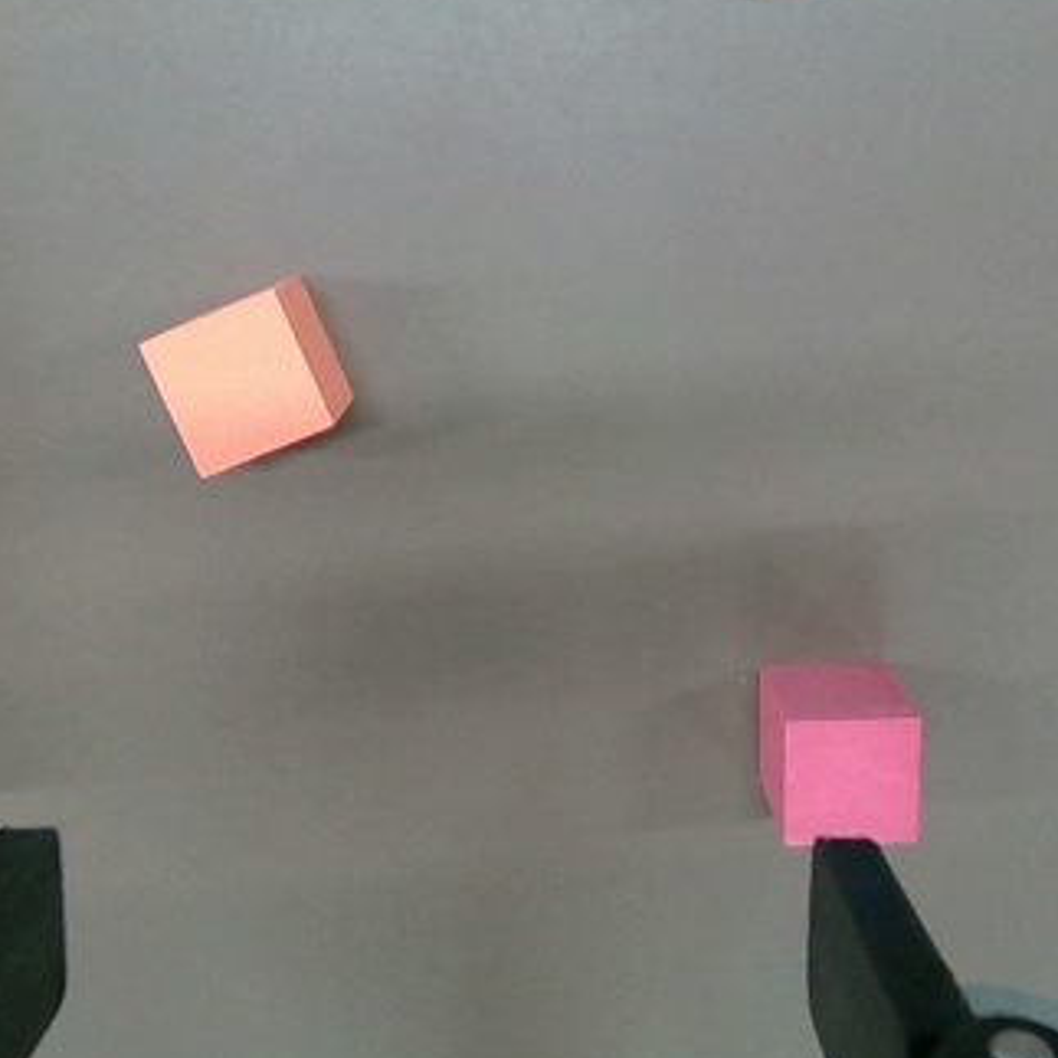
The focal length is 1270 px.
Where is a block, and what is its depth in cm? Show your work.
Pixel: (253, 384)
Opposite edges: (171, 413), (330, 343)
Apparent span = sqrt((330 - 171)^2 + (413 - 343)^2) = 174 px
Actual span ≈ 7.1 cm
Distance from the camera = focal length * actual span / apparent span = 1270 * 7.1 / 174 = 51.8 cm
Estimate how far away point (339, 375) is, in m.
0.550
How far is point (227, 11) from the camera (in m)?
0.531
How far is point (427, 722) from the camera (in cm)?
59.6
